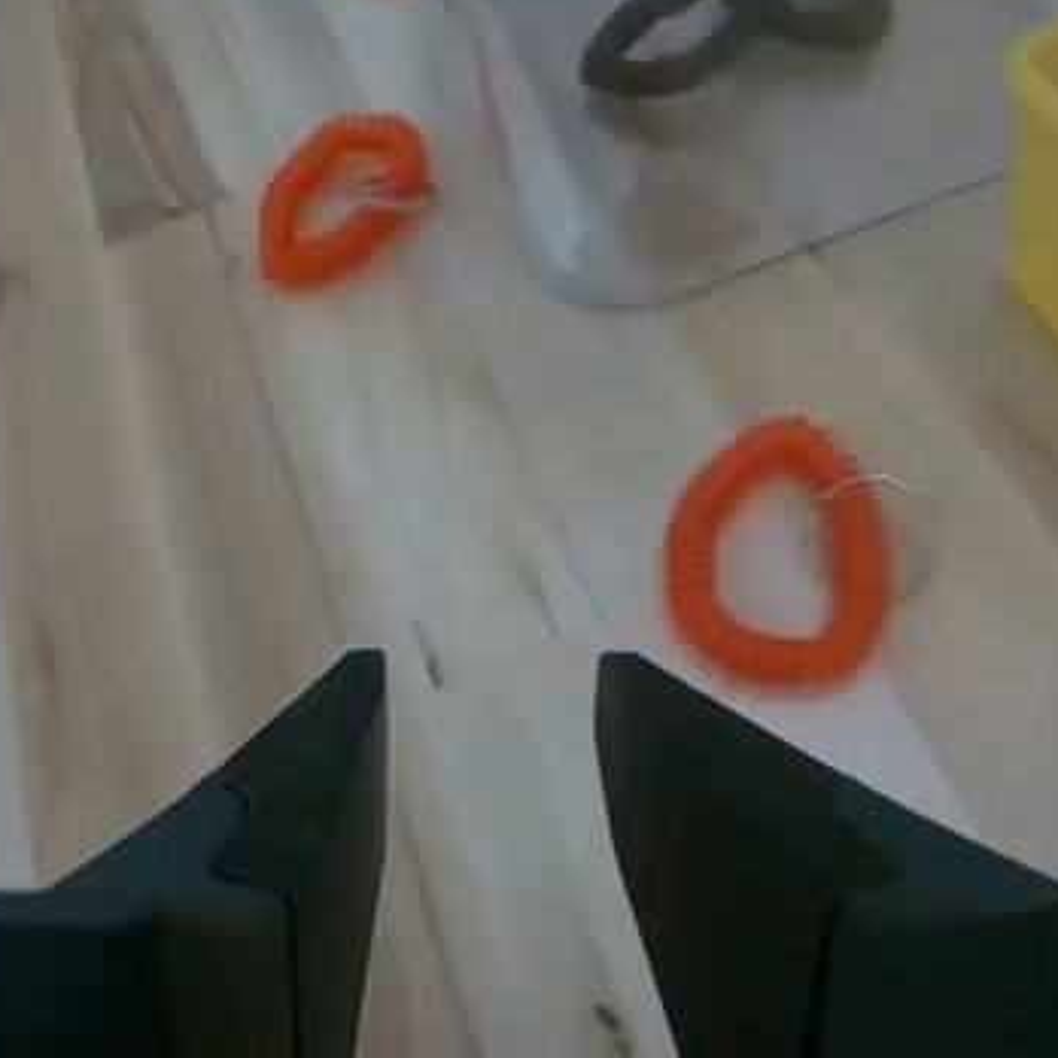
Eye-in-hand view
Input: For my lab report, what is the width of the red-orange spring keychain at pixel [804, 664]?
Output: 0.042 m
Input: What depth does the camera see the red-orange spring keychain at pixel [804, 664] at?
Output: 0.188 m
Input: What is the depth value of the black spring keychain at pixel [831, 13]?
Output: 0.256 m
